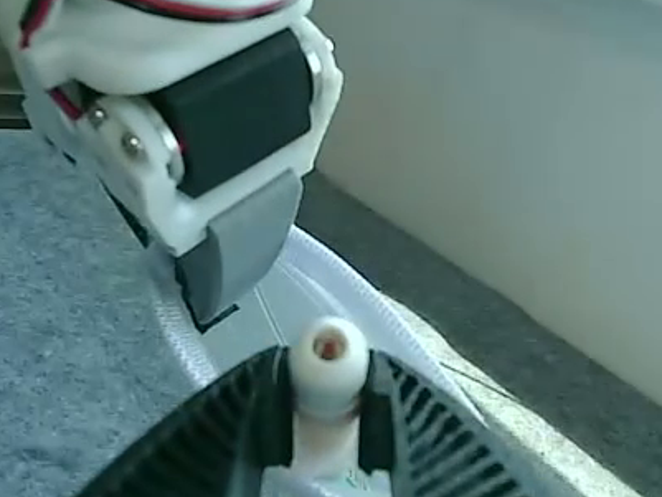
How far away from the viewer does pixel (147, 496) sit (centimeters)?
9 centimeters.
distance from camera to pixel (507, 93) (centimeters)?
55 centimeters.
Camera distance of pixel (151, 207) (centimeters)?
15 centimeters.
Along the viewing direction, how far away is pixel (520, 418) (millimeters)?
448 millimeters.
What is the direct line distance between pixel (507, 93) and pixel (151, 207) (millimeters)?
447 millimeters.
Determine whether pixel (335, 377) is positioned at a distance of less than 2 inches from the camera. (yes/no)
No.
